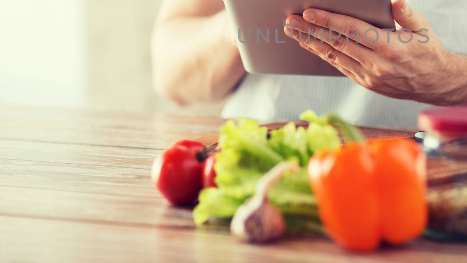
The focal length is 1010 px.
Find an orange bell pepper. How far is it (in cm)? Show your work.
Position in the image: (370, 191)
Opposite edges: (310, 182), (426, 199)
Apparent span = √((426 − 310)² + (199 − 182)²) = 117 px
Real span ≈ 8.6 cm
Depth = focal length × real span ÷ apparent span = 1010 × 8.6 ÷ 117 = 74.2 cm
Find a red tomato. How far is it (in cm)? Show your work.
Position in the image: (177, 174)
Opposite edges: (174, 144), (182, 204)
Apparent span = √((182 − 174)² + (204 − 144)²) = 61 px
Real span ≈ 5.2 cm
Depth = focal length × real span ÷ apparent span = 1010 × 5.2 ÷ 61 = 86.1 cm
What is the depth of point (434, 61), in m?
1.122
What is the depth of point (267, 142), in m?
0.845
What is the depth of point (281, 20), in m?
1.081
